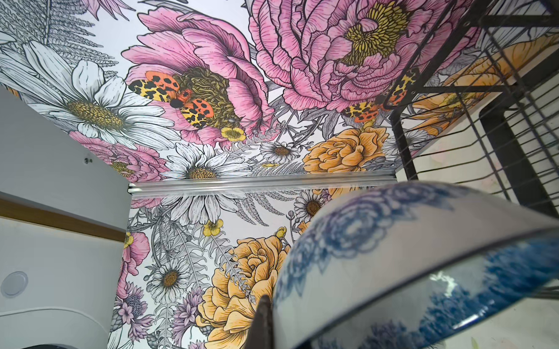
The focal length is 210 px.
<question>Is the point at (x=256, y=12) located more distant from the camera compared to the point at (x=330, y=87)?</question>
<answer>No.</answer>
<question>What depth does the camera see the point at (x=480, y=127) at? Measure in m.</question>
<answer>0.468</answer>
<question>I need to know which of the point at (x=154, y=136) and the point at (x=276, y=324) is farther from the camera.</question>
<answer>point at (x=154, y=136)</answer>
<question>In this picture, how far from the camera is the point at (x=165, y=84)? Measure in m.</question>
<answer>0.391</answer>
